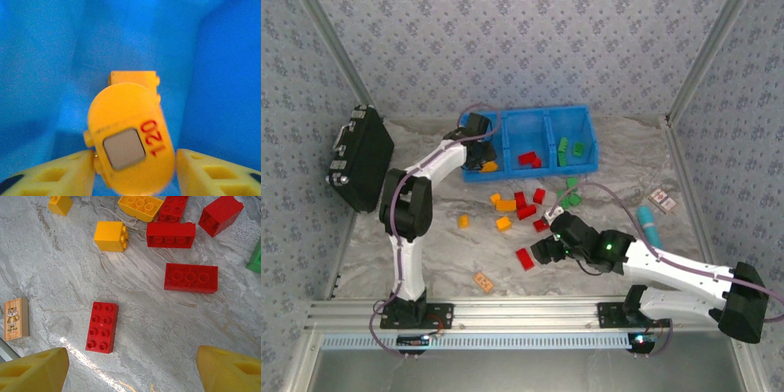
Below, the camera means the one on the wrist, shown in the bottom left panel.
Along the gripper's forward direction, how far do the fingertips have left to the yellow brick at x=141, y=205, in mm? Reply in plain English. Moving straight along its axis, the tool tip reaches the level of the yellow brick at x=141, y=205 after 214 mm.
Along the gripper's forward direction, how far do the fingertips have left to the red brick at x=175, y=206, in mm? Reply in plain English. Moving straight along its axis, the tool tip reaches the level of the red brick at x=175, y=206 after 195 mm.
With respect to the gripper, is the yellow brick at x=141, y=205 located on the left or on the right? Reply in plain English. Measured against the claw, the yellow brick at x=141, y=205 lies right.
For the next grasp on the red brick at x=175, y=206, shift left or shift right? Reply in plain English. In this image, the red brick at x=175, y=206 sits on the gripper's right.
